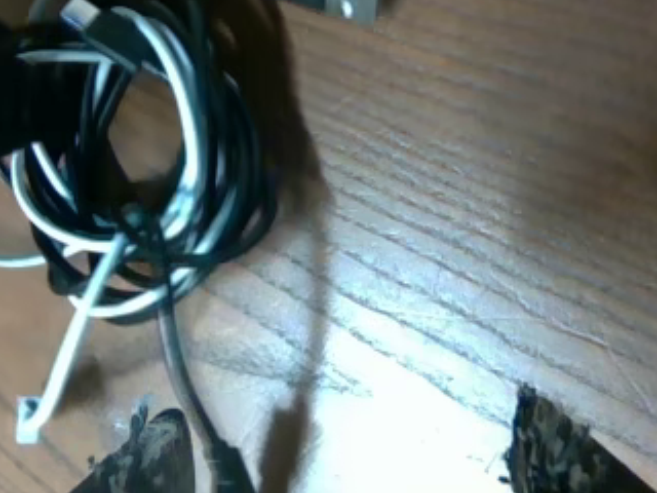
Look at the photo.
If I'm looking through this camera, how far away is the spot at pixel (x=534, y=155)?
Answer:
Roughly 149 millimeters from the viewpoint.
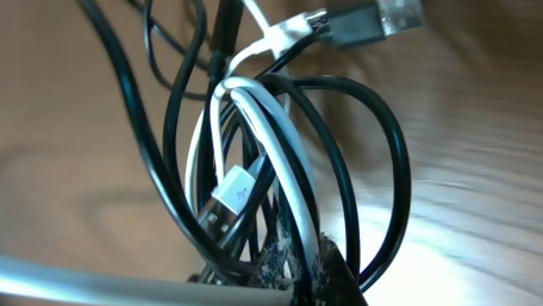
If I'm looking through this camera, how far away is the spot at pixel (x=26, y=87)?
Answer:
Roughly 282 millimeters from the viewpoint.
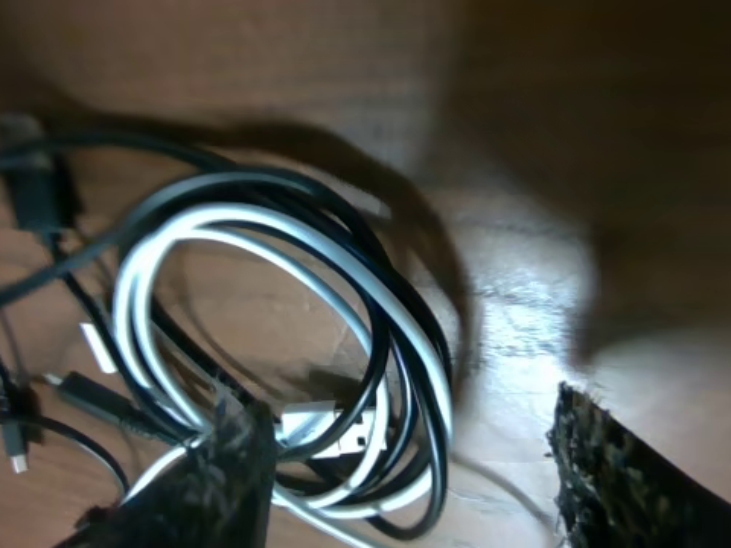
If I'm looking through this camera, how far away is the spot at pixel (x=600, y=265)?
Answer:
Roughly 91 millimeters from the viewpoint.
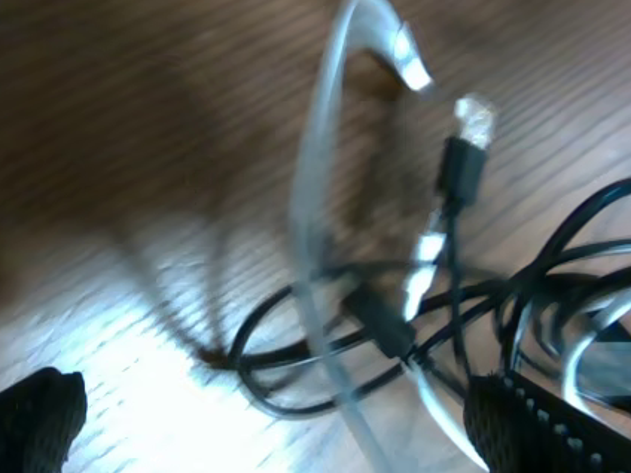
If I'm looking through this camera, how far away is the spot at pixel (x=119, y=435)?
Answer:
Roughly 132 millimeters from the viewpoint.
